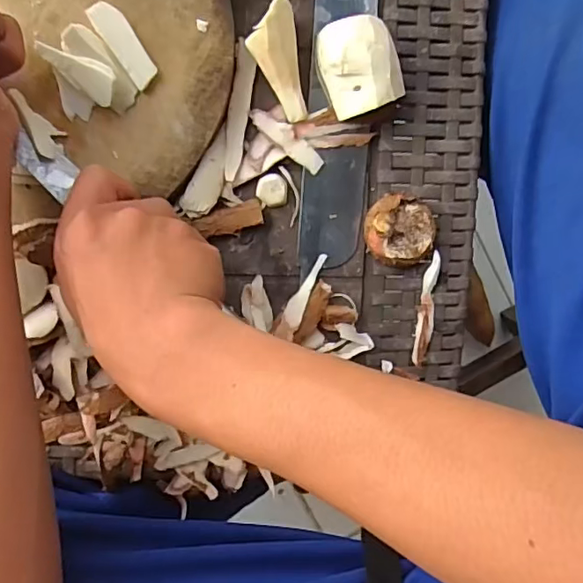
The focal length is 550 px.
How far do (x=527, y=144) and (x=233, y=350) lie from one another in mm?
210

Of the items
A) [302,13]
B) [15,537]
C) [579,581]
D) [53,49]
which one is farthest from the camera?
[302,13]

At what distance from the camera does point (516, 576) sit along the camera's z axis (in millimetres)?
158

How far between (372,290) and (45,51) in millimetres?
225

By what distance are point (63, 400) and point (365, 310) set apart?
0.191 metres

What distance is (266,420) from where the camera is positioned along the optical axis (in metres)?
0.205

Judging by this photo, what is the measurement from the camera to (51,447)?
33.3 centimetres

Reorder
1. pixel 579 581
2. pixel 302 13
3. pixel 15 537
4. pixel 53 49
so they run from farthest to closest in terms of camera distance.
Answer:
pixel 302 13 → pixel 53 49 → pixel 15 537 → pixel 579 581

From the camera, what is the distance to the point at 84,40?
286 mm

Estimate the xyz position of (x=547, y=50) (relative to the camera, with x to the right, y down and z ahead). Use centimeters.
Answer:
(14.1, -13.2, 30.3)

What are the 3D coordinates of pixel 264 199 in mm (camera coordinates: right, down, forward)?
(-16, -54, 324)

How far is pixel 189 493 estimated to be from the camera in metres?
0.346

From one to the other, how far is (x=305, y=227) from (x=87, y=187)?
0.407 feet

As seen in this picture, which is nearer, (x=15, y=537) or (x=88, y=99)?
(x=15, y=537)

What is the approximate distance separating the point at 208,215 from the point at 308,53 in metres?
0.110

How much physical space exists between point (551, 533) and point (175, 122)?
26.0 centimetres

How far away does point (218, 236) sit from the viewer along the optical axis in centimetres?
32.6

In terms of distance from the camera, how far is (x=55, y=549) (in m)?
0.253

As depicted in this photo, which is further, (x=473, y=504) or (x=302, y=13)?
(x=302, y=13)

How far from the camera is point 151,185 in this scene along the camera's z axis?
0.310 metres

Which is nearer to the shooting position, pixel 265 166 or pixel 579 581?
pixel 579 581

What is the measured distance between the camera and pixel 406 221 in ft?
1.060

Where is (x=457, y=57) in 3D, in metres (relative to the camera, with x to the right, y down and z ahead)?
(0.098, -0.138, 0.325)
